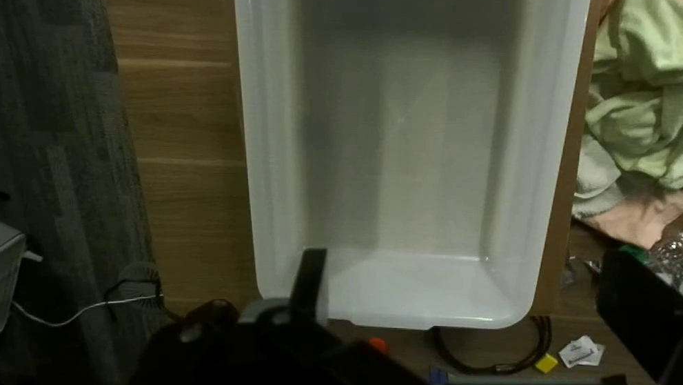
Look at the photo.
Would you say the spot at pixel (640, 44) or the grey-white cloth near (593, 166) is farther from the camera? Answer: The grey-white cloth near (593, 166)
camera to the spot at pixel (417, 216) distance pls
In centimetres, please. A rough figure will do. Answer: 56 centimetres
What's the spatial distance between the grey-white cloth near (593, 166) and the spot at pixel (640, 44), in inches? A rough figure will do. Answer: 7 inches
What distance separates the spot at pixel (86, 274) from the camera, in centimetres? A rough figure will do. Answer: 192 centimetres
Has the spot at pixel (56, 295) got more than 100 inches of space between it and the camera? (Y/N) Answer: N
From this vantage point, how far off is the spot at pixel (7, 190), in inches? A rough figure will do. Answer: 72 inches
